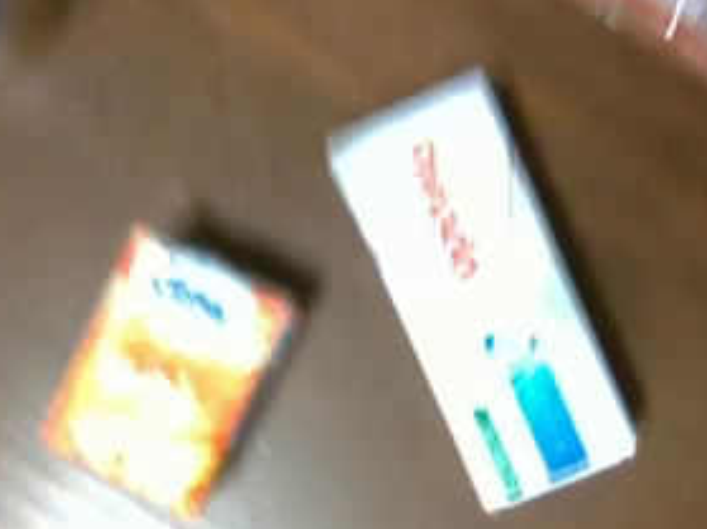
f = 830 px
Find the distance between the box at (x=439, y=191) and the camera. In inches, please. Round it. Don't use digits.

Nine inches

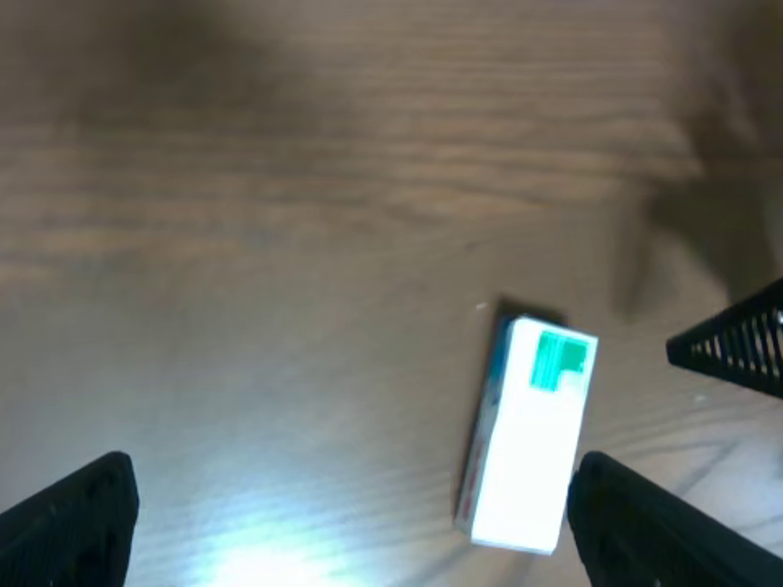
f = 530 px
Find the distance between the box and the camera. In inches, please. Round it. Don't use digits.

Twelve inches

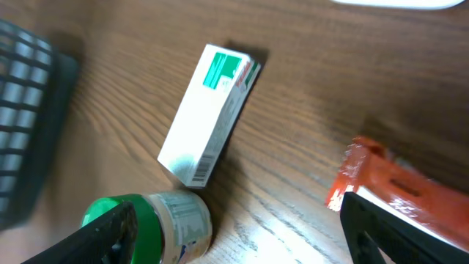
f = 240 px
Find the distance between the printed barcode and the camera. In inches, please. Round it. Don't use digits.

Eight inches

